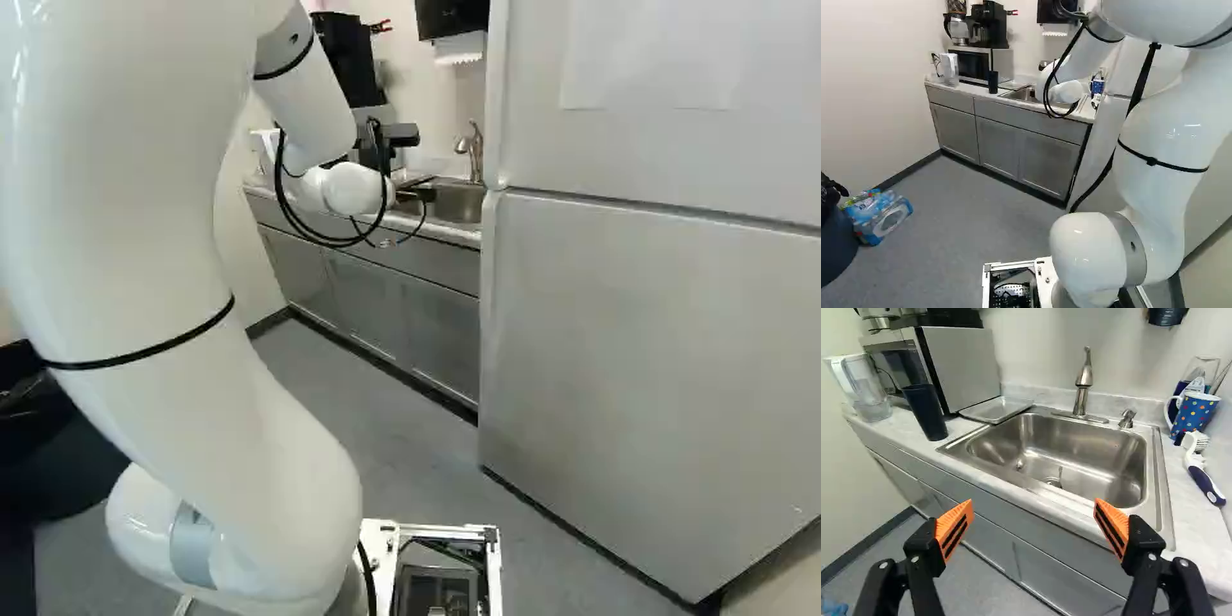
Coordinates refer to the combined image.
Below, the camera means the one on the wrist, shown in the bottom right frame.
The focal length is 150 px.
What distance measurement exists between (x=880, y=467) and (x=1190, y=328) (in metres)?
1.622

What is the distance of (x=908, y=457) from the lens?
541mm

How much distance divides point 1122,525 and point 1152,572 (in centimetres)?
3.9

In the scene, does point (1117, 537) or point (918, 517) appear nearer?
point (1117, 537)

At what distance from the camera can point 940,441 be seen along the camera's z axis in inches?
20.37

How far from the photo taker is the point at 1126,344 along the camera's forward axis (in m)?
0.550

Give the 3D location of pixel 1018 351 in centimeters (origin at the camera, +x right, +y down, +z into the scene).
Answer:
(-7.6, -58.5, 74.7)

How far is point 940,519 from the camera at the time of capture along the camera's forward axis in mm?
138

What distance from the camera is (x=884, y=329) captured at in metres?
0.610

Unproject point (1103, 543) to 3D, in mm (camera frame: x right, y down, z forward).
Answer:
(125, 133, 269)

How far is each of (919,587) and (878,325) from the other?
1038mm

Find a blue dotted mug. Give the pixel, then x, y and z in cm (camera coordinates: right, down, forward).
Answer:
(1192, 414), at (47.0, -16.1, 43.6)

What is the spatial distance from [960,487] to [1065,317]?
75.0 centimetres

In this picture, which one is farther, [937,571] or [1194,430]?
[1194,430]

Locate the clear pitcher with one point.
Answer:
[863, 385]

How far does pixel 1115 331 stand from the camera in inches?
21.36

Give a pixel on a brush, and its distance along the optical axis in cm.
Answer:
(1200, 471), 34.4 cm

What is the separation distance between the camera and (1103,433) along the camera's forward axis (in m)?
0.608

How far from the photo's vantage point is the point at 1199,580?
87 mm

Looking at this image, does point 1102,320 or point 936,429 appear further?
point 1102,320
